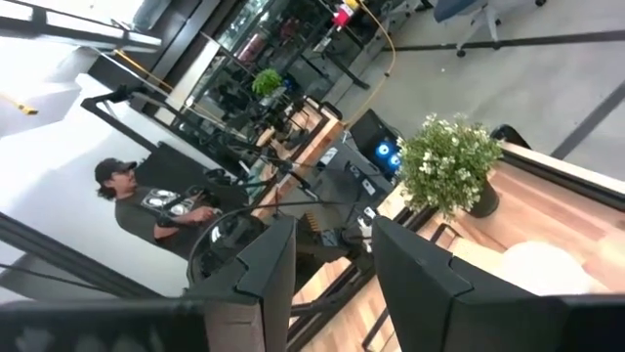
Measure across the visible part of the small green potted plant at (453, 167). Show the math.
Actual size ≈ 14.0 cm
Endpoints: (401, 164), (489, 169)
Size in the image = sqrt((489 - 401)^2 + (169 - 164)^2) = 88 px
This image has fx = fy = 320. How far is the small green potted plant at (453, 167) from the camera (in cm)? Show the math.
Distance = focal length * actual size / size in the image = 320 * 14.0 / 88 = 50.9 cm
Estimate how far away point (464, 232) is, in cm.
62.9
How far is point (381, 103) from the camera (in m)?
3.573
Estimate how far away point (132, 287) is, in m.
0.671
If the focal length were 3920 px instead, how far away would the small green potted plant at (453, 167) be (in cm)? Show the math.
Distance = focal length * actual size / size in the image = 3920 * 14.0 / 88 = 623.6 cm
